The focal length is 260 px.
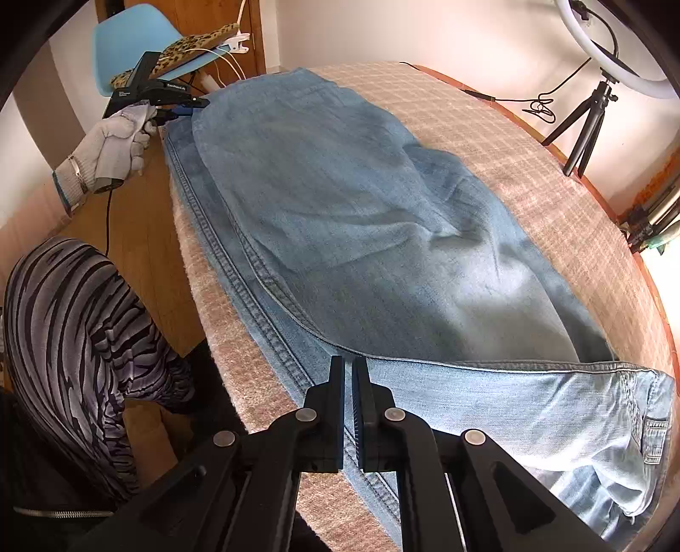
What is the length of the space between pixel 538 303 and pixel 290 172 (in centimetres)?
23.9

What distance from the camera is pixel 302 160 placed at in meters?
0.226

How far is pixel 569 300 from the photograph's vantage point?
0.555 ft

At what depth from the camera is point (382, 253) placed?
0.179 meters

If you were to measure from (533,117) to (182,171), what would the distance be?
0.629m

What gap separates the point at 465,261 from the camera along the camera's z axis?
0.170 metres

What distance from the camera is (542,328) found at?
154 millimetres

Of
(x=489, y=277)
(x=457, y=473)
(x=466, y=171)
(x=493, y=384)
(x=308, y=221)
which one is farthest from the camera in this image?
(x=466, y=171)

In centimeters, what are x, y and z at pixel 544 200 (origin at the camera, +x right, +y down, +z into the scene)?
(25.2, -11.8, 24.2)

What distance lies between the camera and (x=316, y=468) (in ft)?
0.212

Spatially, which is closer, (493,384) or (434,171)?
(493,384)

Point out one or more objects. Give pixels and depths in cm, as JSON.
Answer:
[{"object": "pinkish woven table cover", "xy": [531, 178], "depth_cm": 25.8}, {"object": "pants", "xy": [348, 238], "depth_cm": 18.5}]

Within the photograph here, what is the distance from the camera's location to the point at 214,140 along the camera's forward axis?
24.9 cm

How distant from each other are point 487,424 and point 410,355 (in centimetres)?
7.0

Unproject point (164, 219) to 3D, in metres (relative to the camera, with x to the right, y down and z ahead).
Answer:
(-0.610, -0.257, 0.718)

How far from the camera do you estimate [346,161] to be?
224 millimetres

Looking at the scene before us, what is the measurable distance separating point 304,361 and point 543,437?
17.7 centimetres

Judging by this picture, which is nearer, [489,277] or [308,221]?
[489,277]
